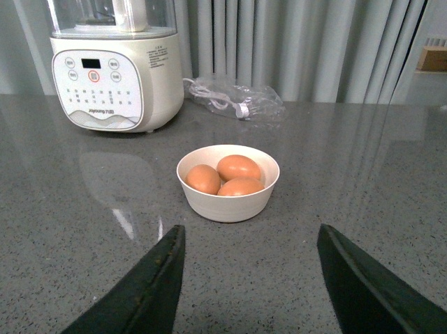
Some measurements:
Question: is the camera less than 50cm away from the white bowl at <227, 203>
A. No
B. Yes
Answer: B

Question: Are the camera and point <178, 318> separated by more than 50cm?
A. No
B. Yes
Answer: A

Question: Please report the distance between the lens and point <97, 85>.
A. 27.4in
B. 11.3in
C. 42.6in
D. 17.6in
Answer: D

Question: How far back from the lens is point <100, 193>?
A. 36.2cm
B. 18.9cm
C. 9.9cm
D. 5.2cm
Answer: A

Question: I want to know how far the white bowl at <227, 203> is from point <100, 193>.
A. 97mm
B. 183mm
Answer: B

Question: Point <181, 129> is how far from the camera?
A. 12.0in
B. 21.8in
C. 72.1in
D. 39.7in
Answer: B

